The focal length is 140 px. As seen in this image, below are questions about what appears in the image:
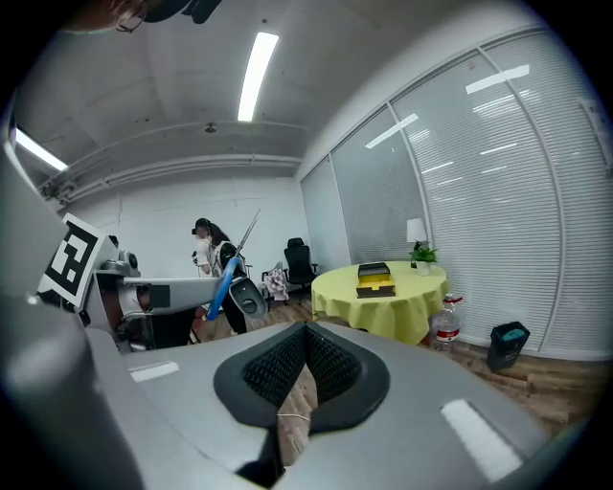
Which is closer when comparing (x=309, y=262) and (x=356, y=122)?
(x=356, y=122)

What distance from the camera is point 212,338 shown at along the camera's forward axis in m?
1.570

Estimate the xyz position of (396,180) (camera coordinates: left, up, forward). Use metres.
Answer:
(-0.887, 0.658, 1.243)

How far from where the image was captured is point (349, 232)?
196.8 cm

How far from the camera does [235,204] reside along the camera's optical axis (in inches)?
101.58

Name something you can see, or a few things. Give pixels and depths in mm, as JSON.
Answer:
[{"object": "container", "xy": [374, 278], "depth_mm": 864}]

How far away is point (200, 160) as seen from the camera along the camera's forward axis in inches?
72.75

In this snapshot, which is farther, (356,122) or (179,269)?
(179,269)

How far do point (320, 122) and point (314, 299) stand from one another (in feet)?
8.696

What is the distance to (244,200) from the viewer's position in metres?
2.655

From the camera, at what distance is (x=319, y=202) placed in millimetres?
2469

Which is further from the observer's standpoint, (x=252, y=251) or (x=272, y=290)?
(x=252, y=251)

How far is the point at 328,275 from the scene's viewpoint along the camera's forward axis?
4.327ft

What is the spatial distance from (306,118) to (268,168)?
4.278 feet

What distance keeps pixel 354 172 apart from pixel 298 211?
1.610 m

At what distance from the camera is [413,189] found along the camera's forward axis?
111.2cm

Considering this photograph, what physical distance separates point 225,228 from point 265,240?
2.635ft

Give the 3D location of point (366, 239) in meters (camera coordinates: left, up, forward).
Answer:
(-0.735, 0.079, 1.721)
